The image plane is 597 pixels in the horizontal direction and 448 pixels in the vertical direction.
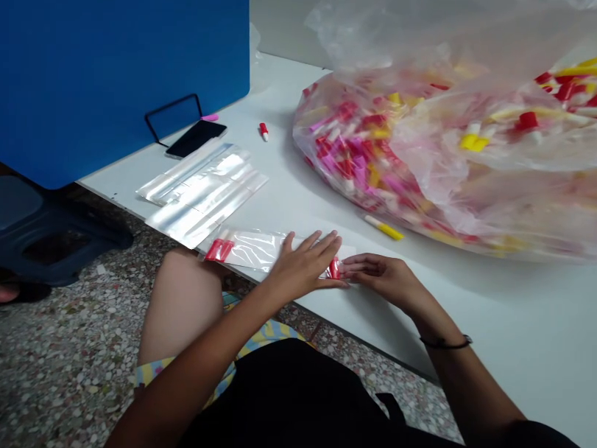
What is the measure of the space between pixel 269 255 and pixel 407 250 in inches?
9.24

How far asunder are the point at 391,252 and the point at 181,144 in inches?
20.75

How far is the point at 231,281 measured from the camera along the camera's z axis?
45.2cm

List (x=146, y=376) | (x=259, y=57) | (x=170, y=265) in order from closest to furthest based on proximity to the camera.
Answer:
(x=146, y=376) → (x=170, y=265) → (x=259, y=57)

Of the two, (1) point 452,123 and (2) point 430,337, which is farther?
(1) point 452,123

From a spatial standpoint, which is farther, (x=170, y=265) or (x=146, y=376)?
(x=170, y=265)

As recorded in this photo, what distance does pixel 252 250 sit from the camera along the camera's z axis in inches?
14.78

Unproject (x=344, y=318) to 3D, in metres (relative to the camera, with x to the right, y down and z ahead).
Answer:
(0.061, 0.178, 0.359)

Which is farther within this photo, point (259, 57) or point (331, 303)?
point (259, 57)

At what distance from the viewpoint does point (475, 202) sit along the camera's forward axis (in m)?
0.381

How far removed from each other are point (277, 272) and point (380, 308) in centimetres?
16.8

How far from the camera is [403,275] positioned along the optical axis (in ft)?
1.079

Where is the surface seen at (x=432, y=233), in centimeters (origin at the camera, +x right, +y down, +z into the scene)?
(20.9, 2.0, 41.9)

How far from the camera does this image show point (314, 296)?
364 millimetres

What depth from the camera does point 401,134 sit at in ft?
1.175

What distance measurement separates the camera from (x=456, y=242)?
0.405 m

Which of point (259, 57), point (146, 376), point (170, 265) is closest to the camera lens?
point (146, 376)

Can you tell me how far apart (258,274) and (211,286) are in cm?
9.4

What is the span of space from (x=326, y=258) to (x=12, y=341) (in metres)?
1.252

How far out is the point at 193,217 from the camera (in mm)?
365

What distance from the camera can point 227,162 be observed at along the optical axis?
430mm

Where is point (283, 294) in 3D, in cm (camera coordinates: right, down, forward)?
(-2.2, 12.1, 30.9)

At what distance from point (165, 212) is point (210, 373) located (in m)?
0.286
